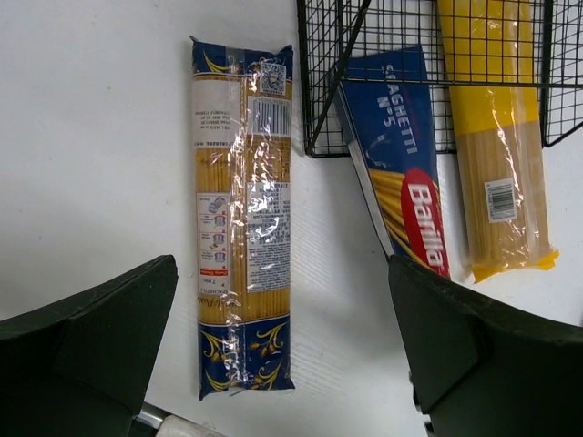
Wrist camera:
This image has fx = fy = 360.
Prompt: In this photo, is the gripper on the right or the left side of the spaghetti pack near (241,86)?
Response: right

Prompt: Which way along the left-right axis of the frame is the long yellow bag near (486,32) from the hand?
Response: right

